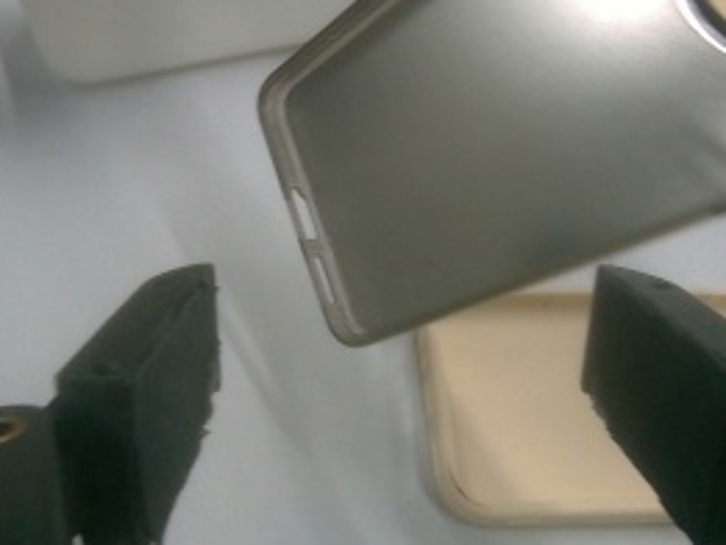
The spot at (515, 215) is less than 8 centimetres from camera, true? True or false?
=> False
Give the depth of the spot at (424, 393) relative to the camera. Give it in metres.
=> Roughly 0.204 metres.
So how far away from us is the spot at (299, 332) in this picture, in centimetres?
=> Estimated at 21.4 centimetres.
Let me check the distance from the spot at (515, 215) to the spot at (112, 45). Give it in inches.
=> ~8.7 inches
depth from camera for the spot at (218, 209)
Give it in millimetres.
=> I'd estimate 245 millimetres.
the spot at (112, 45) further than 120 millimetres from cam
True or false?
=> True
